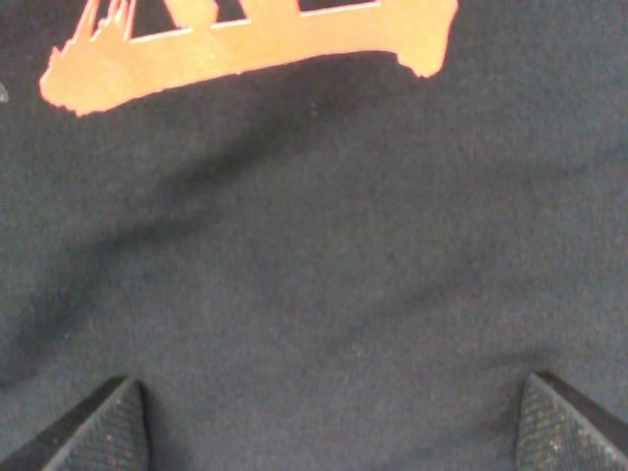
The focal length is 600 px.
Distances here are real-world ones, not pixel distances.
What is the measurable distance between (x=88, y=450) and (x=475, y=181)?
0.079 metres

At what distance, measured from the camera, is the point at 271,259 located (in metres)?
0.112

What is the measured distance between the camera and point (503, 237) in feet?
0.364

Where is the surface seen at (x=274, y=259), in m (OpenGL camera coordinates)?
(-0.008, -0.004, -0.112)

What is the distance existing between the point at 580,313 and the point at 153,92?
88mm

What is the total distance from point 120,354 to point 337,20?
7.7 centimetres

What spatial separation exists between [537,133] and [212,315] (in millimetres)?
68

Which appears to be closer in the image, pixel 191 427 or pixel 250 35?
pixel 250 35

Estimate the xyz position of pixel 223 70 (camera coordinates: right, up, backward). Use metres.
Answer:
(-0.015, 0.028, -0.100)

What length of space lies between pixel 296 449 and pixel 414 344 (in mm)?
34

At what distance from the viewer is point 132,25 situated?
97 mm

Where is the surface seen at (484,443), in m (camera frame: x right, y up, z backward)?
(0.035, -0.042, -0.124)

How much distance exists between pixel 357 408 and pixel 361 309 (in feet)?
0.073

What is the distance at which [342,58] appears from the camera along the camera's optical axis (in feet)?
0.328

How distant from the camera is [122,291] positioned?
0.116 meters

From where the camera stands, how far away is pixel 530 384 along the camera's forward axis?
0.115 m

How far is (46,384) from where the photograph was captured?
0.122 m

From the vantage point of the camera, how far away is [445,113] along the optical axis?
103 mm

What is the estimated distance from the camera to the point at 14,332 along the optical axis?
0.118 meters
